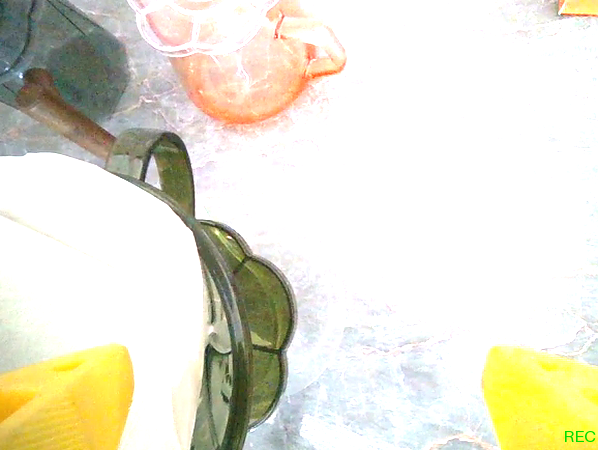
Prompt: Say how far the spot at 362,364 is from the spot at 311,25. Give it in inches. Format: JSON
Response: {"value_in": 8.4}

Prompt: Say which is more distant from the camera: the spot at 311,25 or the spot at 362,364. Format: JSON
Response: {"value": "spot at 362,364"}

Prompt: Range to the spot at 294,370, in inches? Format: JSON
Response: {"value_in": 11.0}

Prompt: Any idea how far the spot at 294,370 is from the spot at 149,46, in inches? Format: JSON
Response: {"value_in": 11.0}

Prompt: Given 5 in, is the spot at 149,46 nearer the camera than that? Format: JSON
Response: {"value": false}

